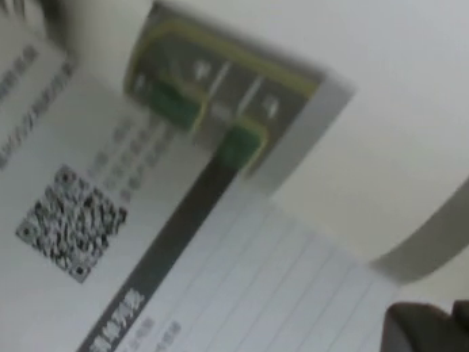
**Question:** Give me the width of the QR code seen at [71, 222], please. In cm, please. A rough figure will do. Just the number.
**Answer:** 2

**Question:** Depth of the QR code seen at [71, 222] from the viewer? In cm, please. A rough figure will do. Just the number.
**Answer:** 22

